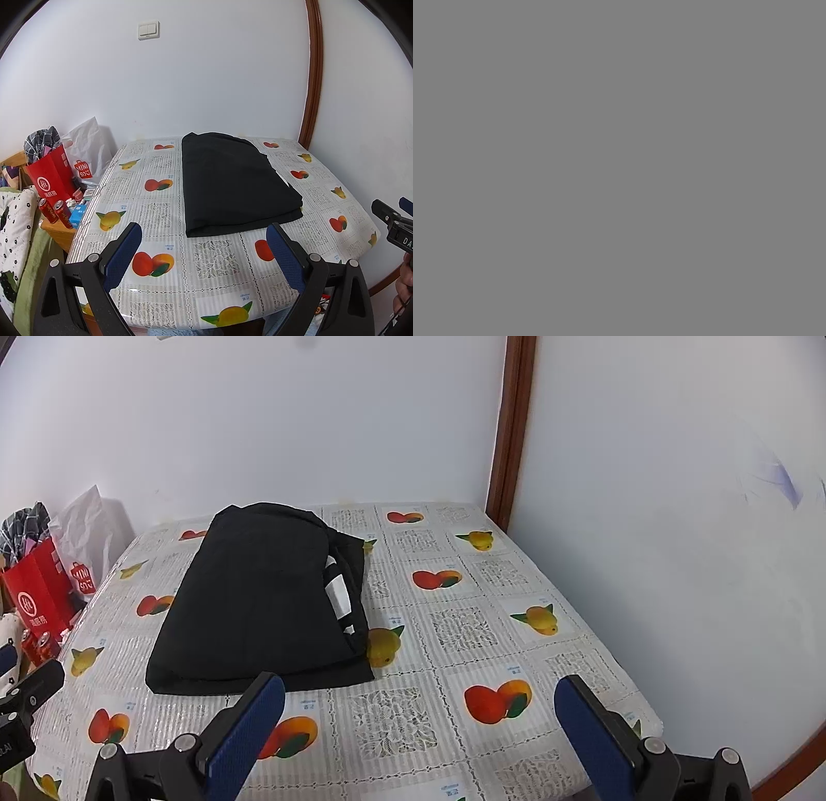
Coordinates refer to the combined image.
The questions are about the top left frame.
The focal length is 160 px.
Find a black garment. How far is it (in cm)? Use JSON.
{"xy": [232, 186], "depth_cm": 36.4}
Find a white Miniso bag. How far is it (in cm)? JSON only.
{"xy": [82, 155], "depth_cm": 55.3}
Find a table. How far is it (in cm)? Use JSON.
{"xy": [211, 261], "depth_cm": 27.2}
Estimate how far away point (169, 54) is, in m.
0.50
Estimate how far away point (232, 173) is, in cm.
39.2
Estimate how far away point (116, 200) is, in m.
0.39
